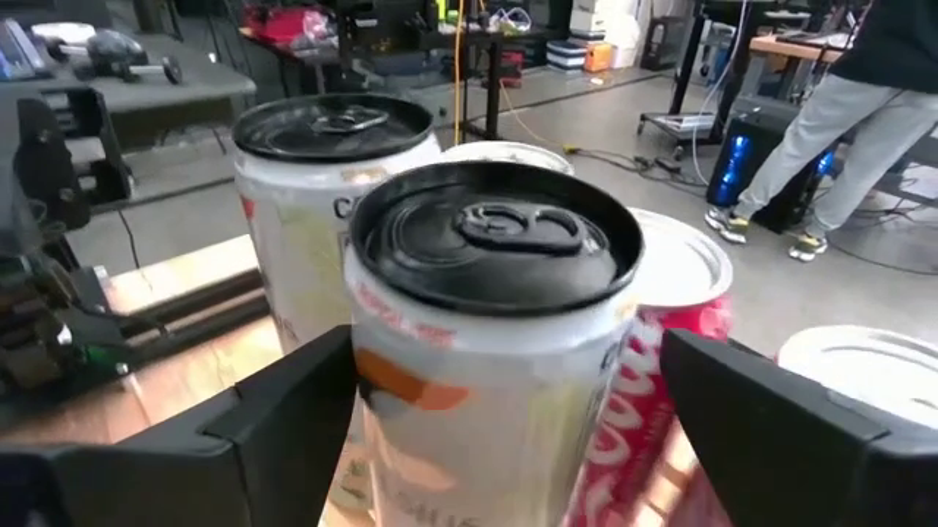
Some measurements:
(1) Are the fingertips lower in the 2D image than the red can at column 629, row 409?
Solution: No.
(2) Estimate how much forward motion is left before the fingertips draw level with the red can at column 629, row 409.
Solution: Approx. 1.7 cm.
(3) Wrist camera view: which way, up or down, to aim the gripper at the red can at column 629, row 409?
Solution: In the picture, down.
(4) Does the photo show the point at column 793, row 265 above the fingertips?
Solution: Yes.
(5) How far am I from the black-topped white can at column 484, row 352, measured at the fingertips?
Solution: Something like 3.9 cm.
